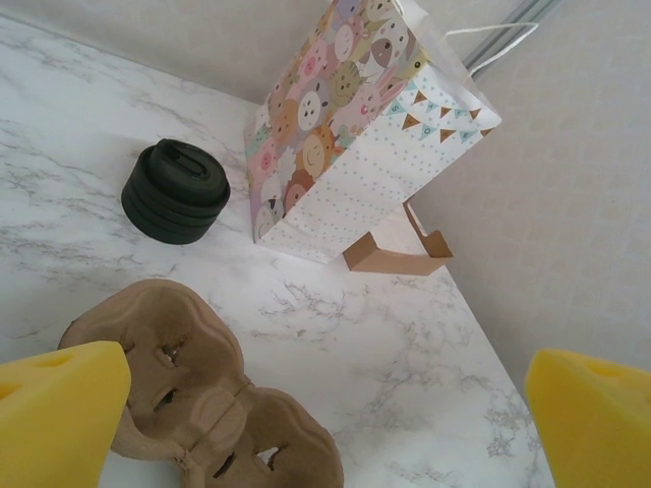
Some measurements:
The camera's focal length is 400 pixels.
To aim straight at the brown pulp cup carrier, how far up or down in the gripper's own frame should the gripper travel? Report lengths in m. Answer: 0.148 down
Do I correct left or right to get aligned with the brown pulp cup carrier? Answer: left
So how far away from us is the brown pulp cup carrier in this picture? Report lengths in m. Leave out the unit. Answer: 0.255
